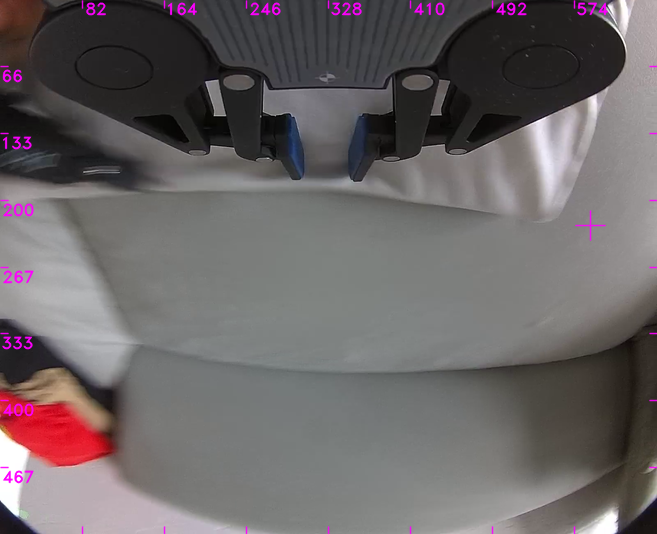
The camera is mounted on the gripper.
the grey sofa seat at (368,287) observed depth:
0.23 m.
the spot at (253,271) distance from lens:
0.22 m.
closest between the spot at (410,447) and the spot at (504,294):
The spot at (504,294).
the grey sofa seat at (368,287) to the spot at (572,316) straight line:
0.26 m.
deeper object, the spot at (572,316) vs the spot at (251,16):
The spot at (572,316).
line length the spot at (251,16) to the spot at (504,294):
0.27 m.
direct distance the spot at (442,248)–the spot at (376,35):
0.17 m.
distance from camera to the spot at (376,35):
0.05 m.
